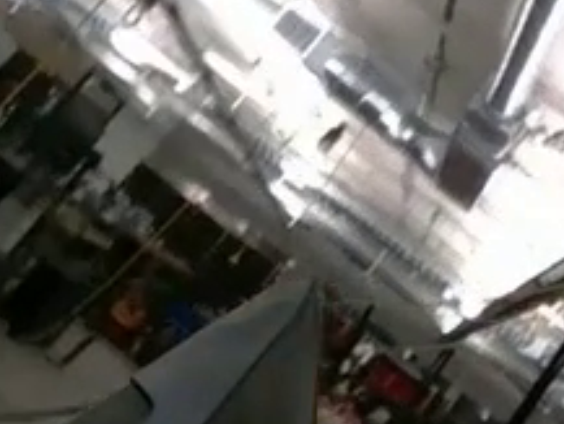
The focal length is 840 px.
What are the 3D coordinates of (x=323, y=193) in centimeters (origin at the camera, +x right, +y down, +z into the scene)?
(31.4, -13.3, 600.0)

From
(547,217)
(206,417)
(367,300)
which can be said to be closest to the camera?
(206,417)

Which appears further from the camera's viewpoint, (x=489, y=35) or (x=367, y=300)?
(x=367, y=300)

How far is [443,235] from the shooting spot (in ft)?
19.34

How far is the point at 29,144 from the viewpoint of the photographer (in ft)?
19.22

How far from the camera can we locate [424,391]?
17.957 feet

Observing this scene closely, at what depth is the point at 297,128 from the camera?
235.56 inches

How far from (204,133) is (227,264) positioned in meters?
0.94

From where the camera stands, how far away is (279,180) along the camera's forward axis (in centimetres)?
602.5

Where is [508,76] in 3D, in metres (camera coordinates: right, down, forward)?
(1.068, -0.639, 3.843)

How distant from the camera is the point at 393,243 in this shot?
19.429 feet

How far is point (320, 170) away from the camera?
5994 millimetres

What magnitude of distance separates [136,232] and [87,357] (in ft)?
2.89

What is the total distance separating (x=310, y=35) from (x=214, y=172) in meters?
1.26

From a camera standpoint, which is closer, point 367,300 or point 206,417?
point 206,417

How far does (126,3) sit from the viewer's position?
586.7cm

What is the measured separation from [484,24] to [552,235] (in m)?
1.63

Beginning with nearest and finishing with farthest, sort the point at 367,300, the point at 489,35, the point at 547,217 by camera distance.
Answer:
the point at 489,35, the point at 547,217, the point at 367,300

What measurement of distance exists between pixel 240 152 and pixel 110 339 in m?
1.53

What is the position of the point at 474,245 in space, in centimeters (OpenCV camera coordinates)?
(136.4, 23.8, 583.4)

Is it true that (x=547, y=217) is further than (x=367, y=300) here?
No

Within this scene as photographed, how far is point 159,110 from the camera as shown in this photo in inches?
239.78

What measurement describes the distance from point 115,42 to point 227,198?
4.290ft
